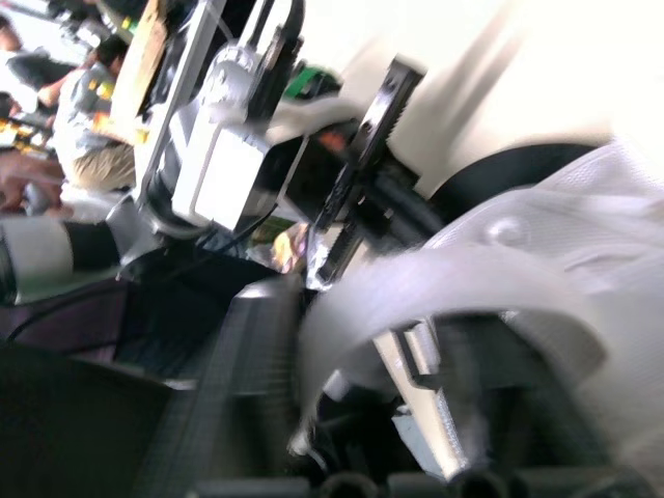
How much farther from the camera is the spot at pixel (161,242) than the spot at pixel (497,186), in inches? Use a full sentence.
The additional distance from the camera to the spot at pixel (161,242), beyond the spot at pixel (497,186), is 5.6in.
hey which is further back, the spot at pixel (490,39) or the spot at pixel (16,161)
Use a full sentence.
Between the spot at pixel (490,39) and the spot at pixel (16,161), the one lying at greater depth is the spot at pixel (16,161).
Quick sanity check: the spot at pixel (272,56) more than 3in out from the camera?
Yes.
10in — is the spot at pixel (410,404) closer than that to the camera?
Yes.
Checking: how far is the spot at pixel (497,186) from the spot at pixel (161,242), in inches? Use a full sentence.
The vector from the spot at pixel (497,186) to the spot at pixel (161,242) has a length of 10.1in.
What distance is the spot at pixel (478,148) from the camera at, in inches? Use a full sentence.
Relative to the camera, the spot at pixel (478,148) sits at a depth of 8.1in.
